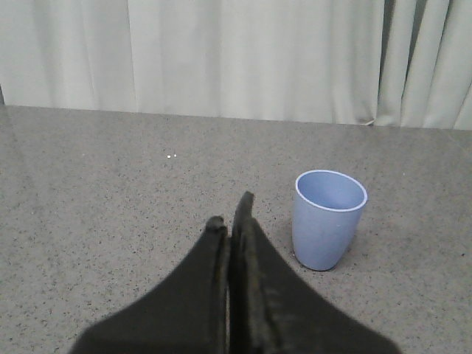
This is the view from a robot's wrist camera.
How much is the width of the blue cup? 69 mm
How long is the blue cup at its longest point? 119 mm
